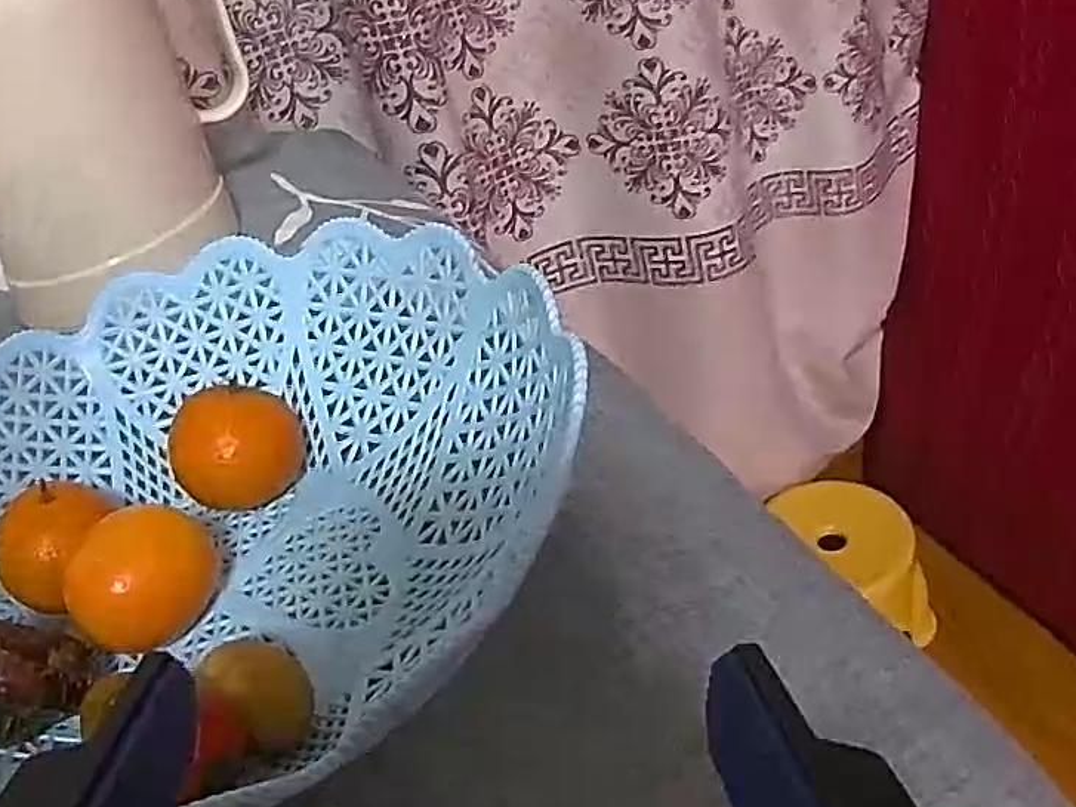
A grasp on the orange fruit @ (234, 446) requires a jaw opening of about 41 mm.
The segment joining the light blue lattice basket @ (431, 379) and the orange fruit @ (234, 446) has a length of 59 mm.
